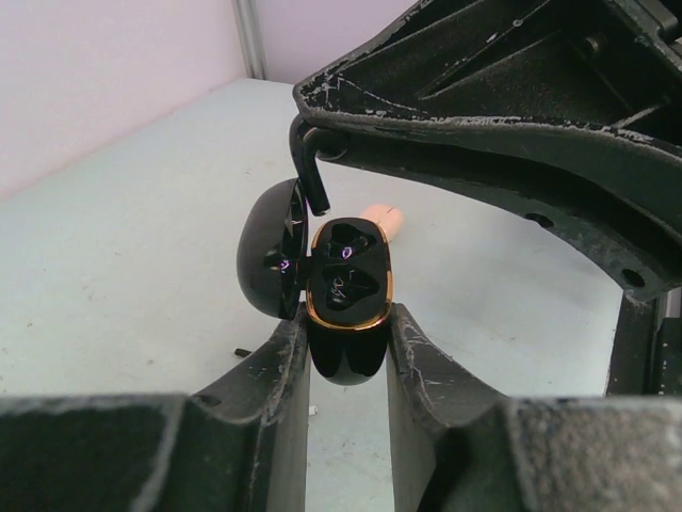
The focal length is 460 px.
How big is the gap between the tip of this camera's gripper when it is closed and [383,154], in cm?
5.1

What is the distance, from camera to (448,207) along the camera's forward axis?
507 millimetres

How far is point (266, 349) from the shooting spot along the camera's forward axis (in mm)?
105

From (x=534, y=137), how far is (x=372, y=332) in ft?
0.206

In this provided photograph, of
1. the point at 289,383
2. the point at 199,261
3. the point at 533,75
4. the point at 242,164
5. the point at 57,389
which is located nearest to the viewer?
the point at 289,383

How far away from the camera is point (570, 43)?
0.121 m

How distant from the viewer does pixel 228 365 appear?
0.367 metres

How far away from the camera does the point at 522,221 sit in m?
0.476

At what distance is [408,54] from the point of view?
0.424 feet

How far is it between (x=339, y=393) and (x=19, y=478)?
32.0 centimetres

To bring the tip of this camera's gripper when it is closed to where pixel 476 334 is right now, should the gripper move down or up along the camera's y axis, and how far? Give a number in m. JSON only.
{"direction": "down", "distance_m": 0.046}

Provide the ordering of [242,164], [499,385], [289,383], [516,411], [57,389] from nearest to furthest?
[516,411] → [289,383] → [499,385] → [57,389] → [242,164]

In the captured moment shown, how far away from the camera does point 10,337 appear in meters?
0.414

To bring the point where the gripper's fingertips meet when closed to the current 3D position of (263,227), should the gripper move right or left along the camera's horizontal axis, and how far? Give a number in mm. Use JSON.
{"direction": "left", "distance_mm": 24}

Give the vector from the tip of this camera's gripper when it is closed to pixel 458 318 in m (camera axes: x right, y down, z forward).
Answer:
(0.095, 0.035, 0.233)

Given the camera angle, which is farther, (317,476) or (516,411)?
(317,476)

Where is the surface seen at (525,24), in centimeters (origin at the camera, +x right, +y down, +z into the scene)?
(4.9, -6.2, 11.9)

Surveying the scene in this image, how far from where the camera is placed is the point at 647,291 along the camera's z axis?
0.131 metres

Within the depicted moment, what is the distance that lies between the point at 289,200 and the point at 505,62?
0.070 m

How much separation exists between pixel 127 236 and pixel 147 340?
0.558 ft

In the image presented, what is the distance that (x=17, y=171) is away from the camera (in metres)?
0.614

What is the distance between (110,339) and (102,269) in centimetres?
10.5

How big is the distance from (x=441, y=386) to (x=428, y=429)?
20mm

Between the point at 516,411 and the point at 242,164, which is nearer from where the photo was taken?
the point at 516,411

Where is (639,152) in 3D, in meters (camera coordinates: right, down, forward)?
(0.067, -0.023, 0.099)

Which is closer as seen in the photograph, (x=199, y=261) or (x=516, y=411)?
(x=516, y=411)

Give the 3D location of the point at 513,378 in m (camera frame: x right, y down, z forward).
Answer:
(0.128, 0.091, 0.333)
